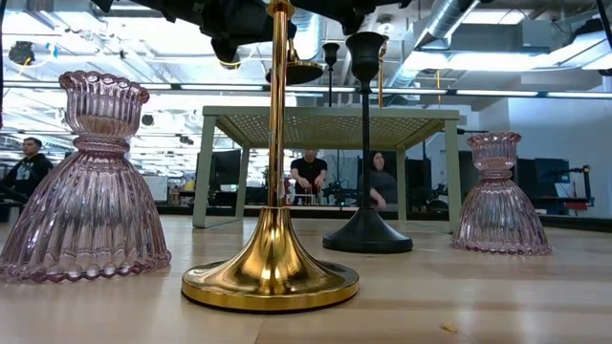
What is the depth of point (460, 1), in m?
0.364
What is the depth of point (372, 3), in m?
0.355
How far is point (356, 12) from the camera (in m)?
0.414
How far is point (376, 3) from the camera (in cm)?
35.7
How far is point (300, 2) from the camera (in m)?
0.372
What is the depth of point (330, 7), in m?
0.377
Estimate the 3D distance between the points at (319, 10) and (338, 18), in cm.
2.7
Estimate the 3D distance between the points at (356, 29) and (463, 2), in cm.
13.1
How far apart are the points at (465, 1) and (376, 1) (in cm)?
10.1
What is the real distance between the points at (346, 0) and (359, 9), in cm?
8.5
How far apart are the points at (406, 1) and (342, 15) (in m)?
0.075
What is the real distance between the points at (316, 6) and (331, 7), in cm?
1.8
